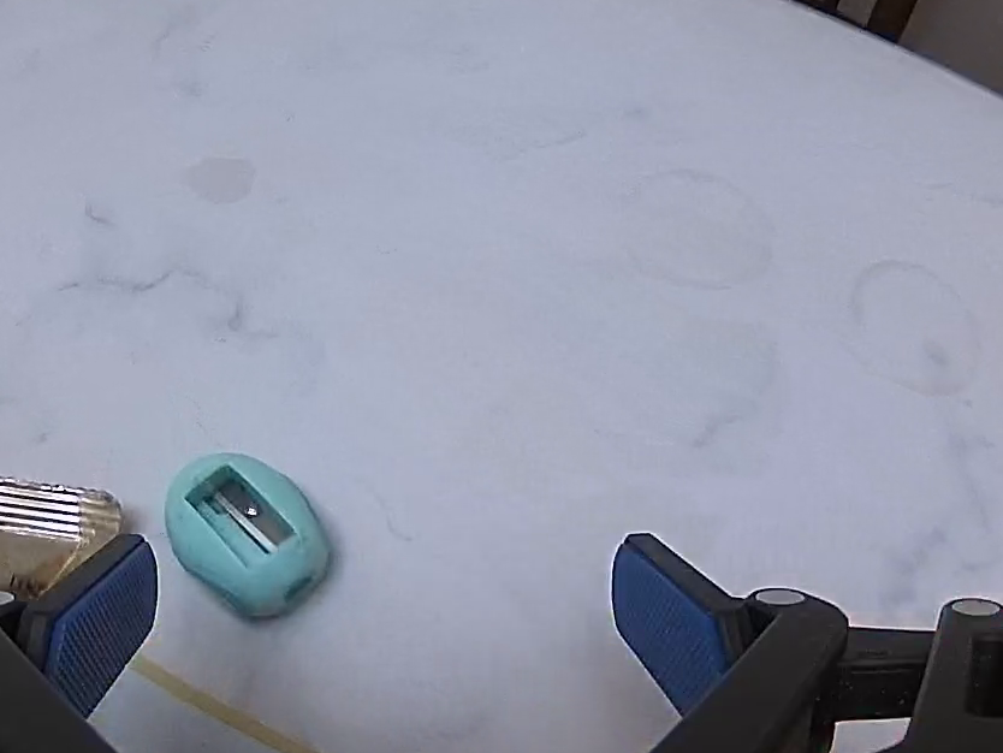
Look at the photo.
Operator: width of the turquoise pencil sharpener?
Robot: approx. 0.039 m
